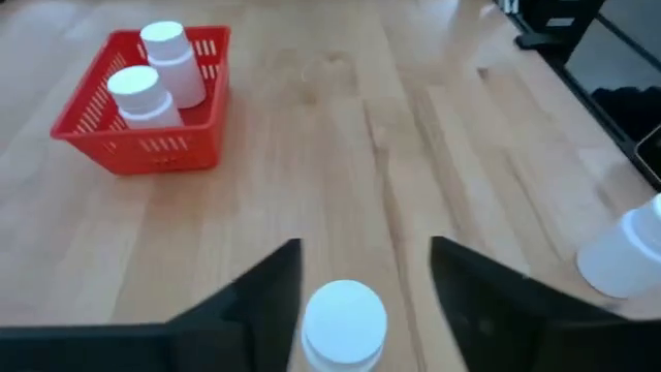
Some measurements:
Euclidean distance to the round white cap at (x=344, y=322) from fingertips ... 50 millimetres
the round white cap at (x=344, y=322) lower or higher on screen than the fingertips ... lower
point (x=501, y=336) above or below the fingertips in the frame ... below
